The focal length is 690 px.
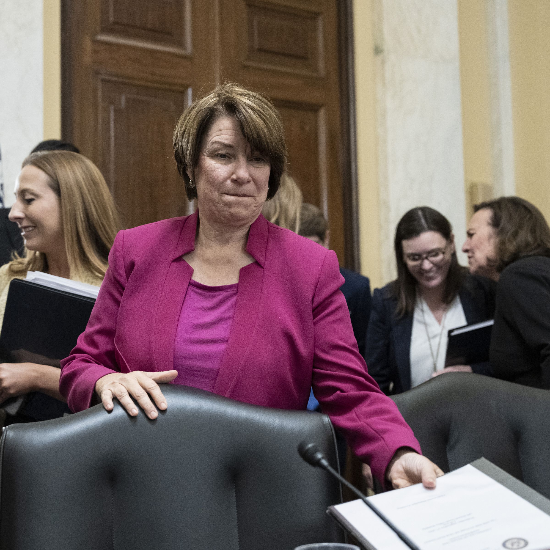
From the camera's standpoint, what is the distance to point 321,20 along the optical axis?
158 inches

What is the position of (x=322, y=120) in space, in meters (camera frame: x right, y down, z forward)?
(0.28, -0.90, 4.00)

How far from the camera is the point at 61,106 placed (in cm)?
316

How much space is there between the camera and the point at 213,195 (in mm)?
1359

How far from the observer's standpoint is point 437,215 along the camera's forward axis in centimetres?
289

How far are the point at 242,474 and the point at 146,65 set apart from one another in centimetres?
274

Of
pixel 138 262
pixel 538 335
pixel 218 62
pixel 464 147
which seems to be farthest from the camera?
pixel 464 147

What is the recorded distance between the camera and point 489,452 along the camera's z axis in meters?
1.40

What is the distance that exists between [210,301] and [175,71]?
8.17ft

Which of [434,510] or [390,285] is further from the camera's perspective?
[390,285]

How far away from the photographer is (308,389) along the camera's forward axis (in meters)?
1.35

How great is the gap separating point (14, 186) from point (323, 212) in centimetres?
173

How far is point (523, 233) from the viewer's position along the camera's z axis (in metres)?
2.51

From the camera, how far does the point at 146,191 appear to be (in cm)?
338

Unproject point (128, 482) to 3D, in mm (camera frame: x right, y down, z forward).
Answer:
(-235, 333, 1103)

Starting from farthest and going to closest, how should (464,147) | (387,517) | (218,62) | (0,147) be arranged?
(464,147) → (218,62) → (0,147) → (387,517)

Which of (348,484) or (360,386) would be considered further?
(360,386)

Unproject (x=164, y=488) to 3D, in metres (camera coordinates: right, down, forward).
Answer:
(-0.18, 0.34, 1.10)

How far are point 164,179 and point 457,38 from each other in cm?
214

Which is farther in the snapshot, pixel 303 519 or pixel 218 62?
pixel 218 62

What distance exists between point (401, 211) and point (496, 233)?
1.39 m

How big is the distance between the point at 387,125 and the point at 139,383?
327cm

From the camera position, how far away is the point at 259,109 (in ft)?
4.36
